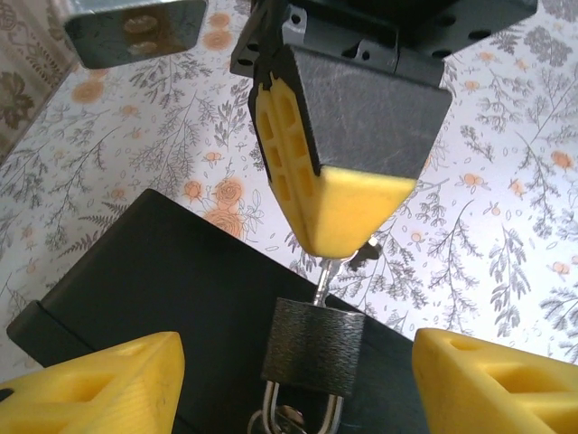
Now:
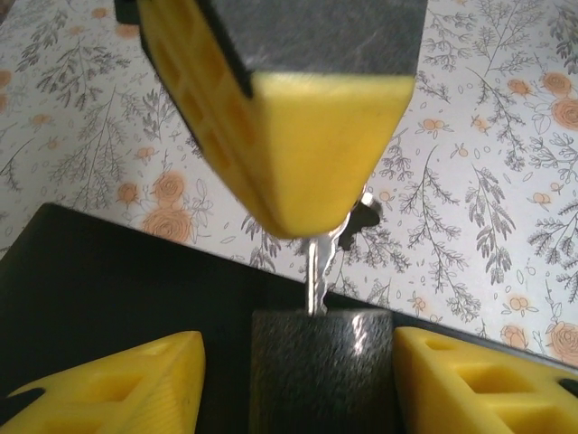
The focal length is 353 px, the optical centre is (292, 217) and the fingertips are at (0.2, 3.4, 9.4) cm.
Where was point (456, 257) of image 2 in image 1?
[470, 305]
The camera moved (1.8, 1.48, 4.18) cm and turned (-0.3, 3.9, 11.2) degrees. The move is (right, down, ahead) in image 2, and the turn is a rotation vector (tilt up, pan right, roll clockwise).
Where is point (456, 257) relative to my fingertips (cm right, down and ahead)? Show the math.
Same point in image 1: (470, 305)
Lens distortion: small
With the camera's turn undone = (470, 305) rotated by (0.3, -3.9, -11.2) degrees = (454, 268)
Disparity in y = 268 - 257 = 11 px
Pixels from centre = 268 - 217 = 51 px
Depth = (focal length * move down - pixels from centre * move ahead) / disparity = (353 * 1.48 - 51 * 4.18) / 11 = (522.44 - 213.18) / 11 = 309.26 / 11 = 28.1 cm
Right of the camera = (x - centre x) * depth / focal length = (456 - 292) * 28.1 / 353 = 13.1 cm
Down from the camera = (y - centre y) * depth / focal length = (257 - 217) * 28.1 / 353 = 3.2 cm
From the fingertips = (right, down, depth) - fingertips = (13.1, 3.2, 28.1) - (0.2, 3.4, 9.4) = (12.9, -0.2, 18.7) cm
Would closing now pinch that exact spot? no
